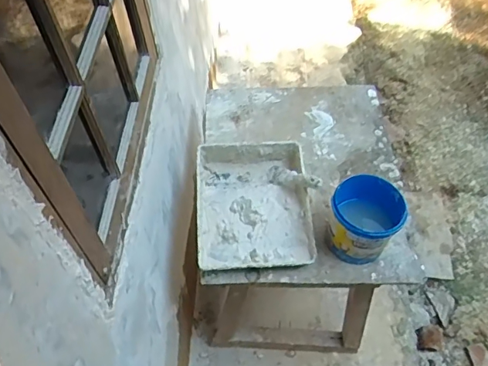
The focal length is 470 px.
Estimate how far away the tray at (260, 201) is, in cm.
121.8
